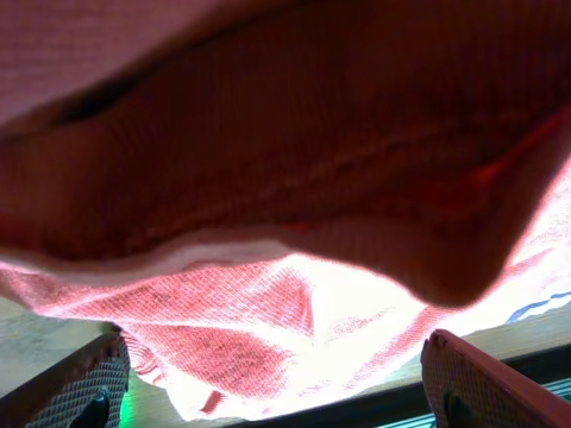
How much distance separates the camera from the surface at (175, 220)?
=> 74 mm
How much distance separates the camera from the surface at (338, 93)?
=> 71 mm
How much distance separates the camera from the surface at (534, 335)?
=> 252 mm
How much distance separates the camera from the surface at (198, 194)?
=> 74 mm
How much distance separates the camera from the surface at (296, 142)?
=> 72 mm
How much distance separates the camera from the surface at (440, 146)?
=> 74 mm
